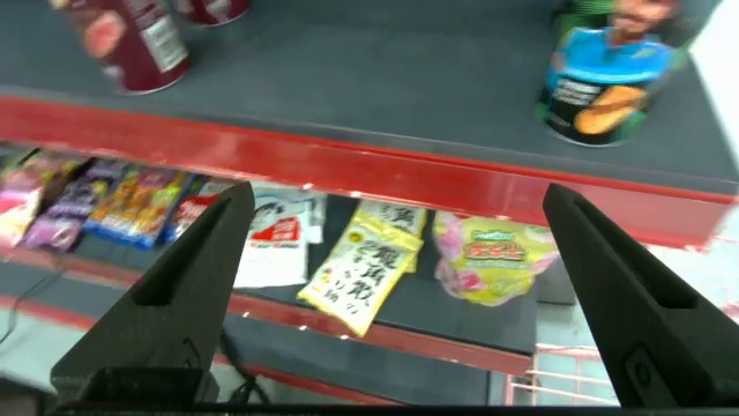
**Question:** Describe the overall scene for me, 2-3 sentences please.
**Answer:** A two-jaw black gripper is pointed at dark shelves with red edges. Cans stand on the upper shelf, and a row of colorful snack packets lies on the shelf below. Part of a pink wire rack shows at the lower right.

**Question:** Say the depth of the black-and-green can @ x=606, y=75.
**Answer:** 205 mm

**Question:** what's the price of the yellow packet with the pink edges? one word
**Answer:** Unknown

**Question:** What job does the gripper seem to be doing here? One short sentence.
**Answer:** It seems to be picking or placing packets on a store-style shelf.

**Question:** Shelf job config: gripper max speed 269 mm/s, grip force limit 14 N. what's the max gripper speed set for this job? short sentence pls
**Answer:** The max gripper speed is set to 269 mm/s.

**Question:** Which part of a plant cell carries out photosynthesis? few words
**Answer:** The chloroplasts

